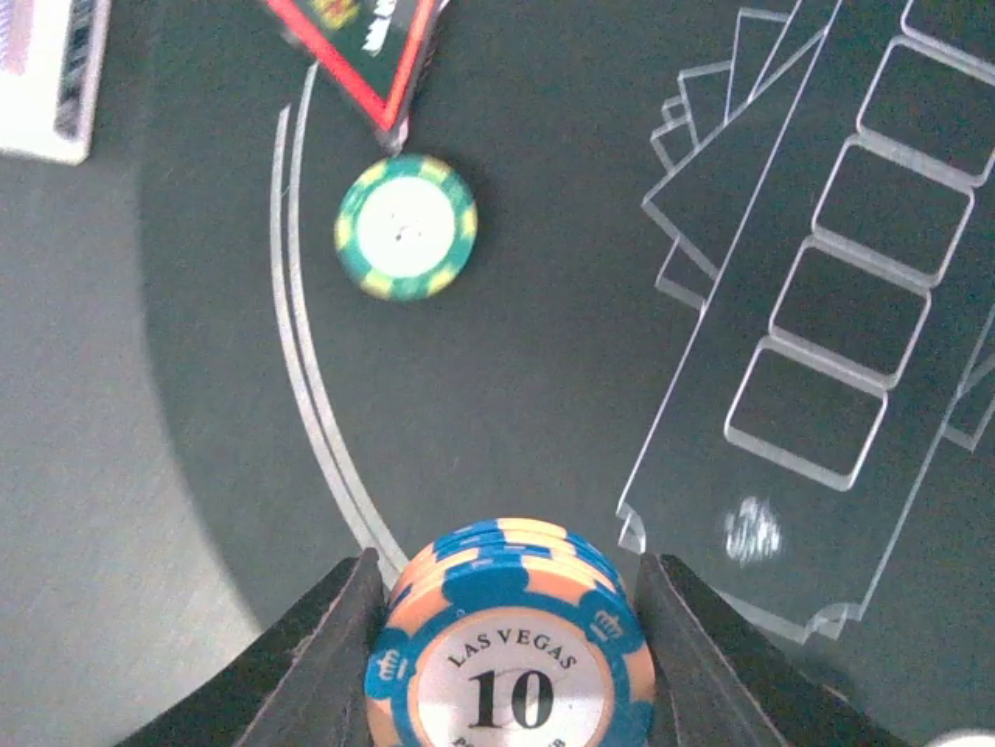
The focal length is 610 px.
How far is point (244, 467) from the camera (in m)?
0.193
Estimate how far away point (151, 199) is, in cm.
19.3
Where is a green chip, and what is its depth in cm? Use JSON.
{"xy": [406, 226], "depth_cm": 17.6}
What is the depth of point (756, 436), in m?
0.194
